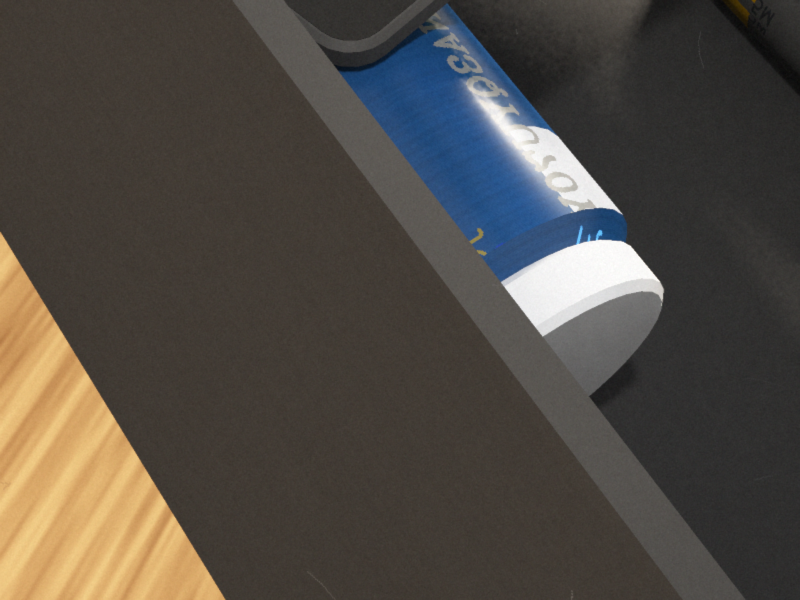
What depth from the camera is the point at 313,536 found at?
274 mm

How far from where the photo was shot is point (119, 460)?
0.322 m

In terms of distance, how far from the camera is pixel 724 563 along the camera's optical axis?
14.37 inches

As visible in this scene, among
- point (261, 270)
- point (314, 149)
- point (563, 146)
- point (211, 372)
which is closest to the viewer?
point (314, 149)

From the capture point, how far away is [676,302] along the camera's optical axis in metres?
0.421

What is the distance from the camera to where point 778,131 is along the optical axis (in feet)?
1.628

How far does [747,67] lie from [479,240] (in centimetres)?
25.6

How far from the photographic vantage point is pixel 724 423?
39.7 centimetres

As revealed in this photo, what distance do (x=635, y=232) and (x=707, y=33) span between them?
122 mm

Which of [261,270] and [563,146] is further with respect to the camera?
[563,146]

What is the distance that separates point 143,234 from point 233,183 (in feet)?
0.130

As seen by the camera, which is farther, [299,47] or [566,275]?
[566,275]

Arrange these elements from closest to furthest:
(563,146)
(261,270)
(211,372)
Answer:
(261,270), (211,372), (563,146)

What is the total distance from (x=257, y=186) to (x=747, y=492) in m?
0.190

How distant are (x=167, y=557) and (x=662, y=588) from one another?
0.461 feet

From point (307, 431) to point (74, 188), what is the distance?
0.087m

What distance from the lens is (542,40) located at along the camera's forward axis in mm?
478

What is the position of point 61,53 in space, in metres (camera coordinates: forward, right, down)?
(0.299, -0.072, -0.052)

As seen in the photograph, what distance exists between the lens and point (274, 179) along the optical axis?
0.251m

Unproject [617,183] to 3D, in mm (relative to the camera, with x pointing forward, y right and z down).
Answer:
(445, 69, -37)

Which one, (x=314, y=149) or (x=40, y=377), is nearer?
(x=314, y=149)

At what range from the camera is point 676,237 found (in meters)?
0.439

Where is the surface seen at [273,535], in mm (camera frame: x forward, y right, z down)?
(286, -26, 48)
